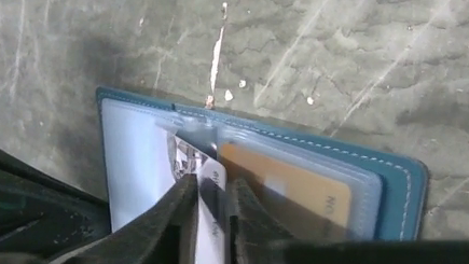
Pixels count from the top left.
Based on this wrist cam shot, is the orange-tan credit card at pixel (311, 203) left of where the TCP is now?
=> no
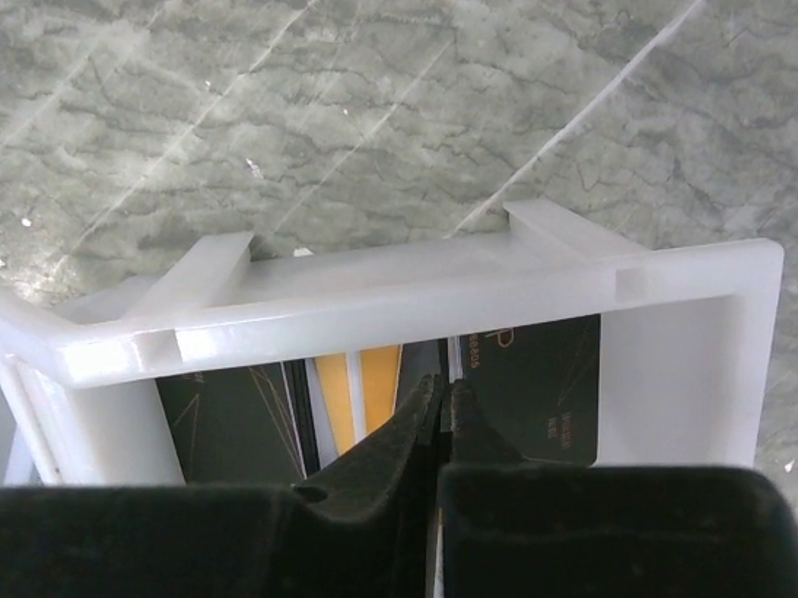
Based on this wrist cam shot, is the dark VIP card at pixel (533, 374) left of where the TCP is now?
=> no
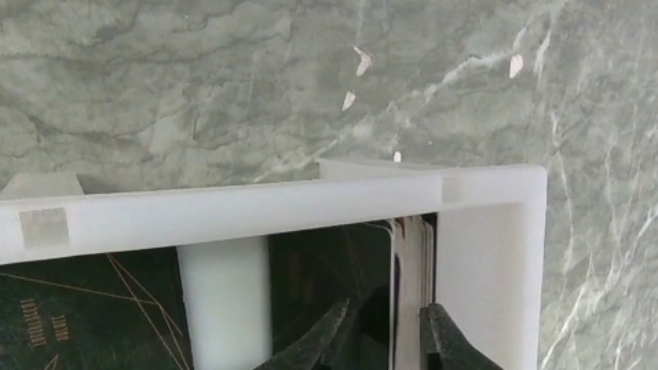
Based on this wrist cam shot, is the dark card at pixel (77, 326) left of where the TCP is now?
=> yes
